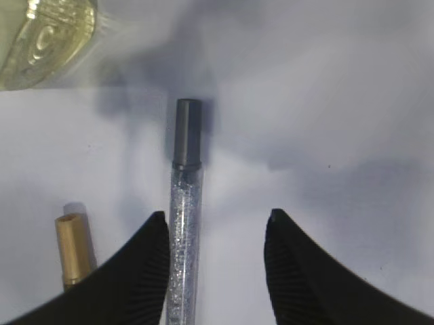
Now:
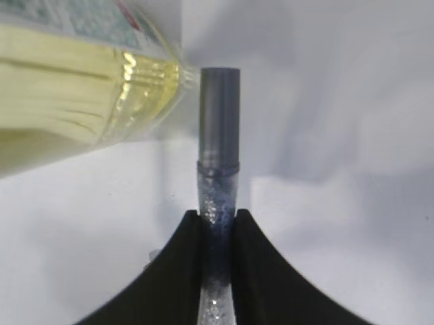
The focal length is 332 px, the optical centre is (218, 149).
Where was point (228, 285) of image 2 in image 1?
moved
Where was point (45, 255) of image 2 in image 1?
out of view
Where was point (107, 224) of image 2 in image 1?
[16, 176]
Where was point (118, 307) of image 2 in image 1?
on the gripper
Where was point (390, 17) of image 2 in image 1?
out of view
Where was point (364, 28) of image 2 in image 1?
out of view
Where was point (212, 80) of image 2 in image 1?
moved
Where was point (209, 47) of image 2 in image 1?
out of view
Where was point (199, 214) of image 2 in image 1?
on the gripper
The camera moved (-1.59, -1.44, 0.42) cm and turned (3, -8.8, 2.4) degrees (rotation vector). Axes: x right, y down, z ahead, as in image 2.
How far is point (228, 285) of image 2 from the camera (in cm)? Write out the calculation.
Match in image 1: it moved, so can't triangulate
Estimated depth ~ 11.3 cm
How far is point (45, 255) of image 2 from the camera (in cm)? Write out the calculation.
Match in image 1: out of view, so can't triangulate
Estimated depth ~ 20.6 cm
